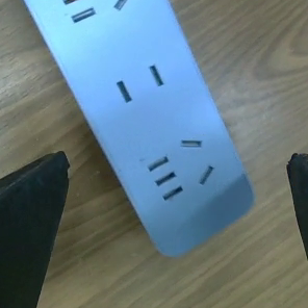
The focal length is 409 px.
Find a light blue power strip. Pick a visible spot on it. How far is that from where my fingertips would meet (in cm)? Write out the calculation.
Where the fingertips would meet: pixel (178, 161), depth: about 14.9 cm
Light blue power strip: pixel (130, 60), depth: about 13.6 cm
Ahead = object depth - fingertip depth = 13.6 - 14.9 = -1.3 cm
Right of the fingertips: about -1.5 cm
Down from the fingertips: about -3.5 cm
Distance = sqrt(ahead^2 + right^2 + down^2) = sqrt((-1.3)^2 + (-1.5)^2 + (-3.5)^2) = 4.0 cm
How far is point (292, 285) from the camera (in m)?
0.202
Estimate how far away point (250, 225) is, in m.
0.191
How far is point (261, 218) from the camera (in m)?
0.193
